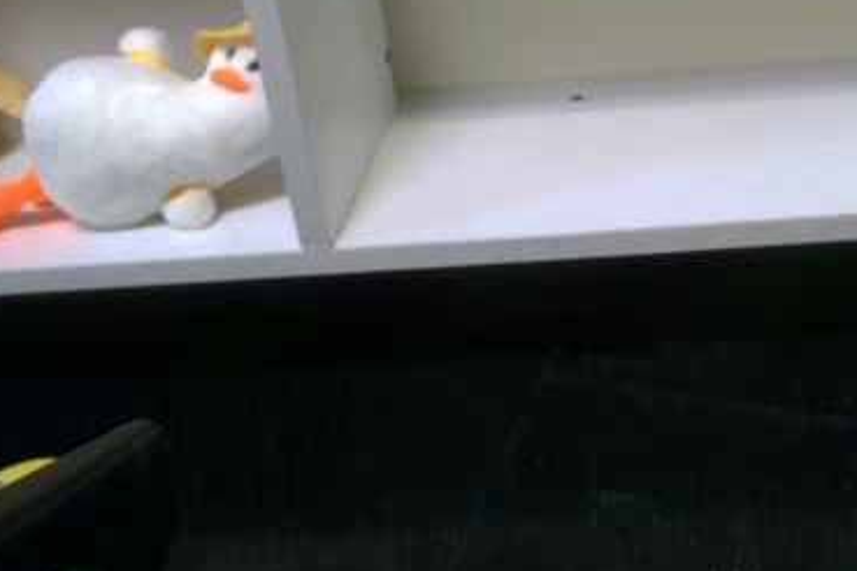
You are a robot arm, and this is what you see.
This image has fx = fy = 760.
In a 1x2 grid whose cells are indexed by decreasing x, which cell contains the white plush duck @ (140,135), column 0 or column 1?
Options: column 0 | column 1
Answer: column 1
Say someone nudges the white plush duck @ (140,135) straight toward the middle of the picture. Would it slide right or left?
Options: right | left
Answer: right
